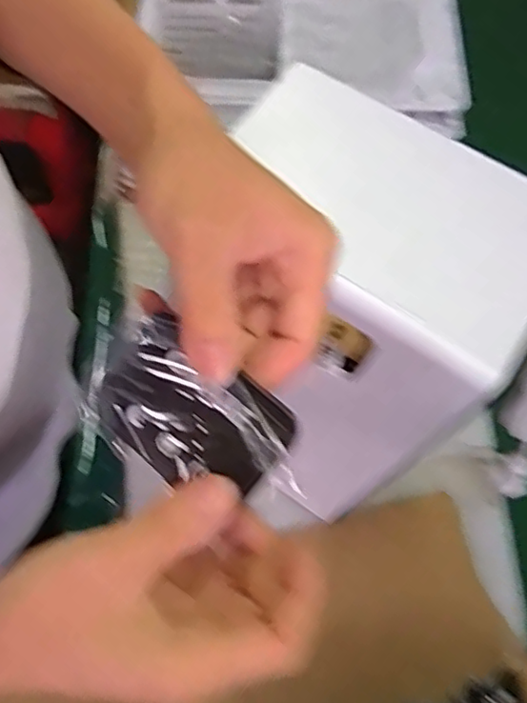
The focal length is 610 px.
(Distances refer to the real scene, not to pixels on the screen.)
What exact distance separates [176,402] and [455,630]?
17.96 inches

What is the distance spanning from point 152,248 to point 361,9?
1.182 feet

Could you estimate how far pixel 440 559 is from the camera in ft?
2.051

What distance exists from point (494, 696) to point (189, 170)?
507mm

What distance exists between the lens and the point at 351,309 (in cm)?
34.1

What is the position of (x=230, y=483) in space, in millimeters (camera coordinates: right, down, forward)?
(-14, 52, 238)

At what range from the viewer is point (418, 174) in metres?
0.429

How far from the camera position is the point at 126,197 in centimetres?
76.5

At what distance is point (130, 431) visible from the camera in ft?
0.883

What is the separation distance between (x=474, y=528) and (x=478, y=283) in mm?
299

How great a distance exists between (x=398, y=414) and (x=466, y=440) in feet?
1.082

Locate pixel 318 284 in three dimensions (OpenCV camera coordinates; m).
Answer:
(0.021, -0.027, 0.264)

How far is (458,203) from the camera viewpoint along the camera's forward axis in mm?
427

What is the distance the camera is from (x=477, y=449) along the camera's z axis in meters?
0.688

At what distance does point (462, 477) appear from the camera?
0.667 meters

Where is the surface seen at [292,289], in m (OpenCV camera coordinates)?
(0.010, -0.025, 0.261)

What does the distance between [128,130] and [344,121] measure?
0.189 metres

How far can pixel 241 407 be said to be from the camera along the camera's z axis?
0.255 meters
